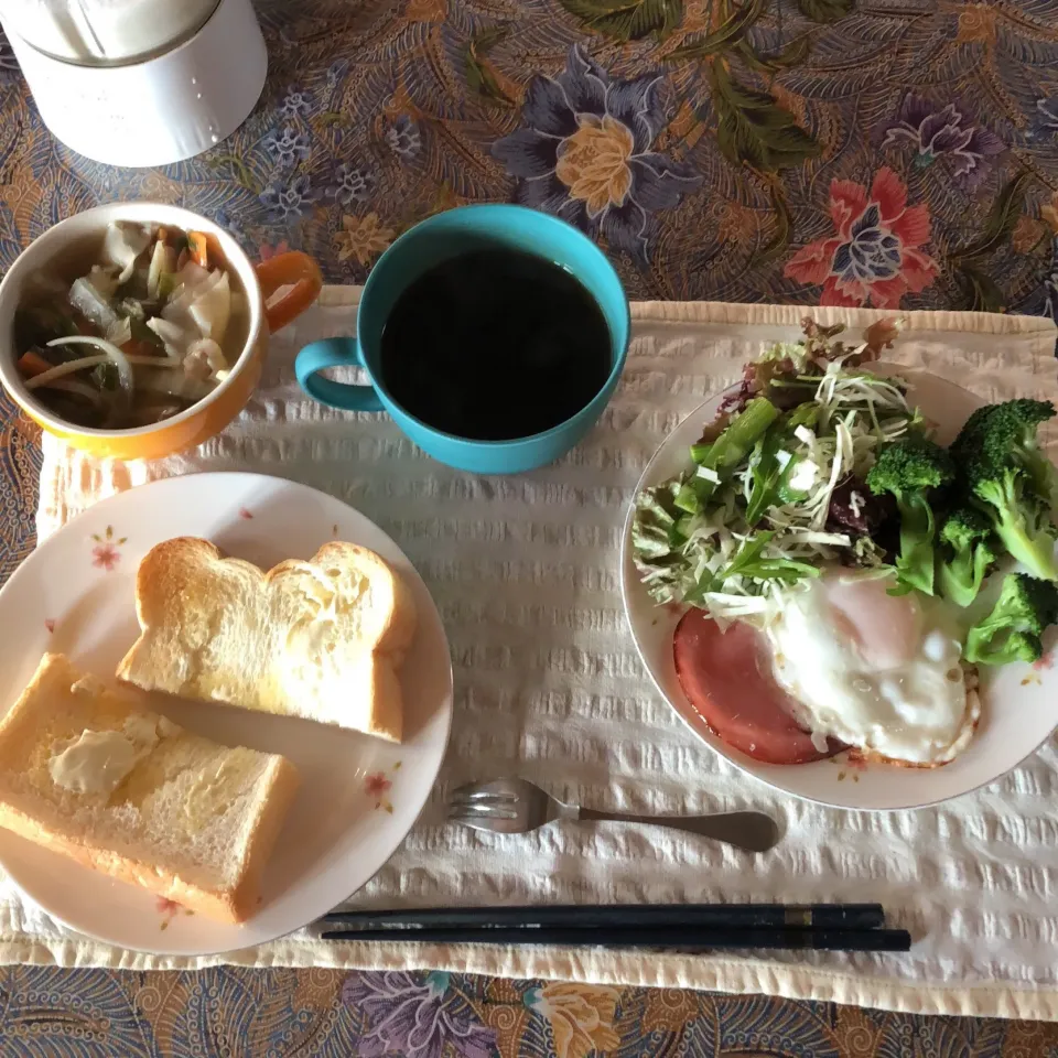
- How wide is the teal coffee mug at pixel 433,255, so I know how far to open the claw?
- 0.102 meters
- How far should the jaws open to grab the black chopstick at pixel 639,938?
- 0.007 meters
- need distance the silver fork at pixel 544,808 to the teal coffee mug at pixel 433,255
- 0.218 meters
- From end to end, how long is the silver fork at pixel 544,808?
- 0.125 meters
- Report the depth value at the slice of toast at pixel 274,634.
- 0.516 meters
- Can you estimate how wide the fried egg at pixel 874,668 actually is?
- 0.087 meters
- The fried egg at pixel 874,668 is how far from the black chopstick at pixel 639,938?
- 0.132 meters
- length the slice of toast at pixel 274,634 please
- 0.103 meters
